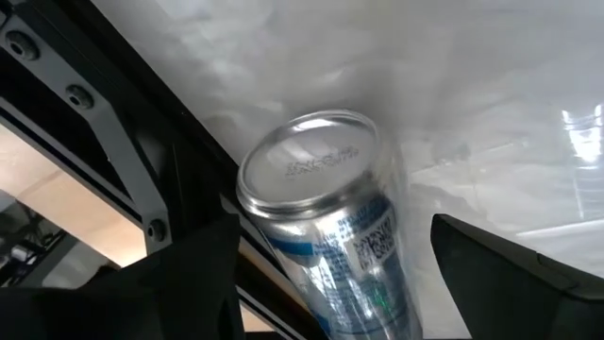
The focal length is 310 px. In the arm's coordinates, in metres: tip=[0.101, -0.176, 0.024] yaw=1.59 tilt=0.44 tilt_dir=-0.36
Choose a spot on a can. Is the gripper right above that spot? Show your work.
Can: pixel (315, 178)
Spot straight below the gripper: (332, 226)
Offset right in the picture ≈ -0.006 m
Offset up in the picture ≈ 0.027 m
Picture right, in the arm's axes = (cos(yaw), sin(yaw)) = (cos(1.59), sin(1.59)) = (-0.019, 1.000)
Picture up, in the arm's axes = (-sin(yaw), cos(yaw)) = (-1.000, -0.019)
Move = offset right × picture right + offset up × picture up = -0.006 × (-0.019, 1.000) + 0.027 × (-1.000, -0.019) = (-0.027, -0.007) m
New position = tip + move = (0.101, -0.176) + (-0.027, -0.007) = (0.074, -0.183) m
Distance to move = √((-0.027)² + (-0.007)²) = 0.028 m
Lined up (within 0.02 m)? 0.028 ≥ 0.02, so no
